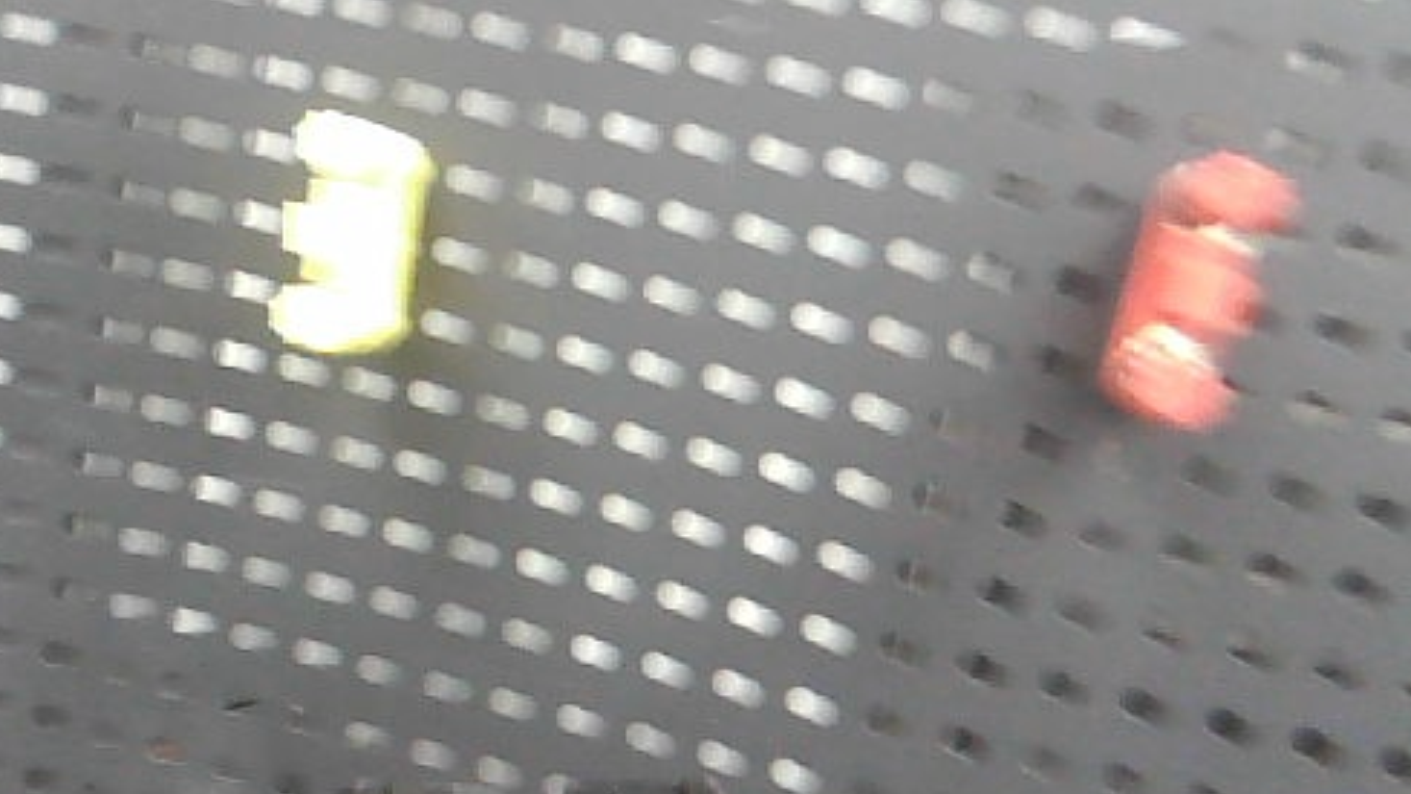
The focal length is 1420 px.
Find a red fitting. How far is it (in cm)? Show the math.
Location: (1190, 304)
Opposite edges: (1151, 420), (1240, 158)
Size in the image = √((1240 - 1151)² + (420 - 158)²) = 277 px
Real size ≈ 4.9 cm
Distance from the camera = focal length × real size / size in the image = 1420 × 4.9 / 277 = 25.1 cm
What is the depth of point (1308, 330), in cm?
28.5
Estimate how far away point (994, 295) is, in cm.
29.6
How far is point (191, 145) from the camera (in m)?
0.334
